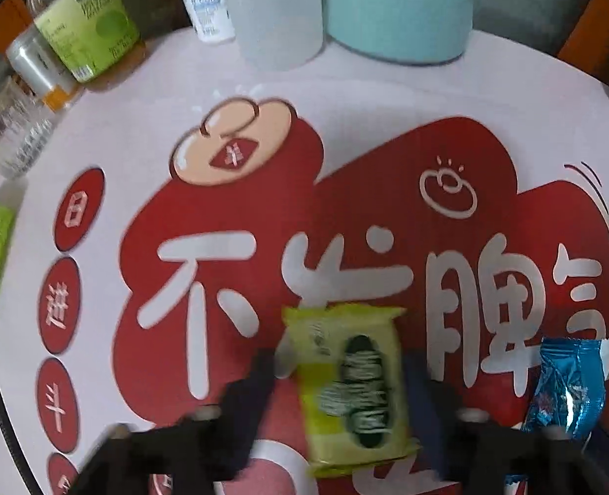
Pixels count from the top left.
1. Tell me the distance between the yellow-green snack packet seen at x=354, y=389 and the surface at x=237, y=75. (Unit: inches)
8.0 in
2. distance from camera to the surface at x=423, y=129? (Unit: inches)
6.2 in
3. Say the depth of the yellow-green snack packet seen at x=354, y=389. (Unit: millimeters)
102 mm
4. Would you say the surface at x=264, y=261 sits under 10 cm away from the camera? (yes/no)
no
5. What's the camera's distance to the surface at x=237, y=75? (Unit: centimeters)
18.6 cm
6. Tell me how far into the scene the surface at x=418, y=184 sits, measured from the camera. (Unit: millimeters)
145 mm
